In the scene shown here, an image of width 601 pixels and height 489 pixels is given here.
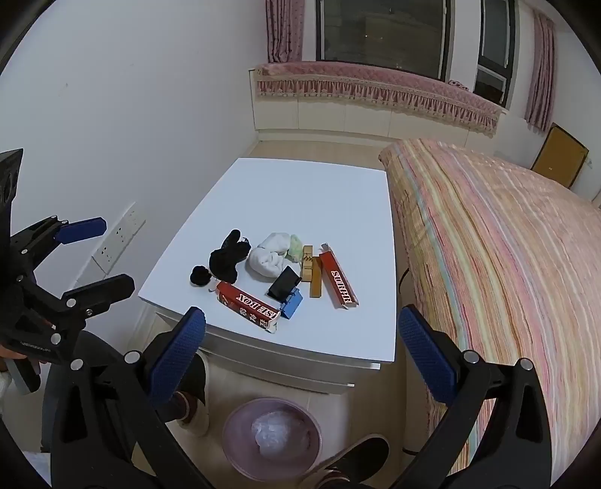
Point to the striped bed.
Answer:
(507, 244)

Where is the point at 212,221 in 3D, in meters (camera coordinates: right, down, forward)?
(-0.153, -0.040, 0.381)

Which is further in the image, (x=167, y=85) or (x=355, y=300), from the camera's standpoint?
(x=167, y=85)

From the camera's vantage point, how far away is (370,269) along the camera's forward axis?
30.4cm

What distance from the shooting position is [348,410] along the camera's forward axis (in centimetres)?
53.9

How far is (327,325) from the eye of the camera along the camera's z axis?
25.4 cm

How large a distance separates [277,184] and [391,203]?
457 millimetres

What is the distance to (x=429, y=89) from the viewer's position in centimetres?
114.5

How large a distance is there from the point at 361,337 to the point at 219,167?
1.195m

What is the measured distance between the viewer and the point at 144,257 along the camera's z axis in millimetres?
687

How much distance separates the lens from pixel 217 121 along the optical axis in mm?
1051

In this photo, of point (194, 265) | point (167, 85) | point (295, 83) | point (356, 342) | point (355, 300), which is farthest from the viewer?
point (295, 83)

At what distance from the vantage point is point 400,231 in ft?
2.158

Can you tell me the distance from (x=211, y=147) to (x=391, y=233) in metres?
1.048

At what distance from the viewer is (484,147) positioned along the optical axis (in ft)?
4.352

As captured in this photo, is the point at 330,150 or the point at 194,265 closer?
the point at 194,265

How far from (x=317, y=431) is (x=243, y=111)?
1.677 meters

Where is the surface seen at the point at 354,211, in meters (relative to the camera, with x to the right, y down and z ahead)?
(0.093, -0.057, 0.386)
